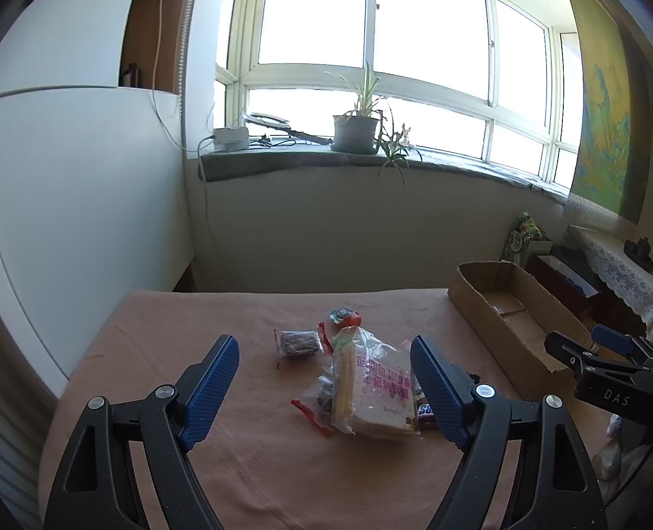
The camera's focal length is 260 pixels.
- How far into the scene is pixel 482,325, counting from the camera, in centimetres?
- 34.2 centimetres
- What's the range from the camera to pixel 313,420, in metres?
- 0.242 metres
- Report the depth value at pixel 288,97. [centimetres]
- 124.9 centimetres
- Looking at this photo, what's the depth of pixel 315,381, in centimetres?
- 29.1 centimetres
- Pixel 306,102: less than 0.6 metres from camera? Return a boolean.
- false
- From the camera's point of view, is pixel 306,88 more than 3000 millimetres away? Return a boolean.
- false
